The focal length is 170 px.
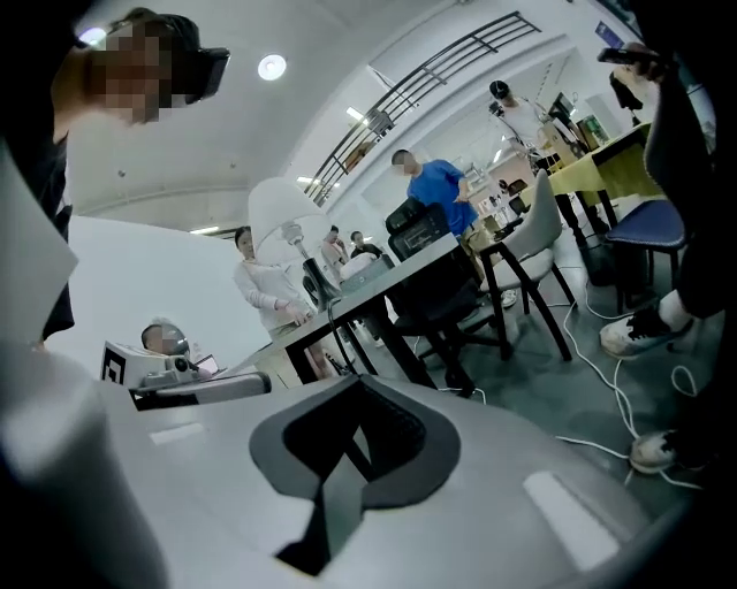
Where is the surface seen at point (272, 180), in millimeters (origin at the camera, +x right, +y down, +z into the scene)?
(-230, -282, 362)

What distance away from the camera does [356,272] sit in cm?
75.0

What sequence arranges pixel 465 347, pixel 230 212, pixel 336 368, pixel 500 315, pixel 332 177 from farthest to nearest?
pixel 230 212
pixel 332 177
pixel 336 368
pixel 465 347
pixel 500 315

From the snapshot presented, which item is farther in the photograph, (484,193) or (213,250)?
(484,193)

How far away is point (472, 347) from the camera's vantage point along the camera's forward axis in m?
1.038

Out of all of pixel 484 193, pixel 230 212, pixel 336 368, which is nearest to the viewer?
pixel 336 368

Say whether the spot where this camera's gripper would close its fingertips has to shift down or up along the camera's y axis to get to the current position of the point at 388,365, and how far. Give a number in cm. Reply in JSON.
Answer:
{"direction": "down", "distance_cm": 65.7}

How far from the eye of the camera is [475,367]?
872mm

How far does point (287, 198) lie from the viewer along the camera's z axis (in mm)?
345

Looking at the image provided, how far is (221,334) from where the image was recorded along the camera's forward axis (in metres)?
1.693

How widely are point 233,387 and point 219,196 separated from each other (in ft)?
20.458

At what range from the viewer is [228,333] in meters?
1.771

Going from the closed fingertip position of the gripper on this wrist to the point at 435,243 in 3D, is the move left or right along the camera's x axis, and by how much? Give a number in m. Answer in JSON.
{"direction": "right", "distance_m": 0.076}

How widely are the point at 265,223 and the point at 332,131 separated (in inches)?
193.86

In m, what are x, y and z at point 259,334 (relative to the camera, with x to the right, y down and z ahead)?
(-1.408, 0.561, 2.109)

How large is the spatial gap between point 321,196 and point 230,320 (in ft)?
11.353

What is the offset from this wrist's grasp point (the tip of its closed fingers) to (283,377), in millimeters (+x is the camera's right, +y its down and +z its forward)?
(-729, 728, 1312)

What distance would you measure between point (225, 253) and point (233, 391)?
114.43 inches

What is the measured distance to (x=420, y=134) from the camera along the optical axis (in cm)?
222.9

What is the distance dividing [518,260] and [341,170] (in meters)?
4.019

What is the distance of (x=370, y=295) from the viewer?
0.193 meters

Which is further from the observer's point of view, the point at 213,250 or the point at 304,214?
the point at 213,250

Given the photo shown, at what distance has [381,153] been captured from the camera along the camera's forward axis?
265.7cm

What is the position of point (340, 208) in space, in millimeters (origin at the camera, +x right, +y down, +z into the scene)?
(-526, -1825, 3558)

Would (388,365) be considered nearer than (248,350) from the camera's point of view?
Yes

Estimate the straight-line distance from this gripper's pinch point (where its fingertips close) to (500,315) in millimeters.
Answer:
873

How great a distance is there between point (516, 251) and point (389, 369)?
1371 millimetres
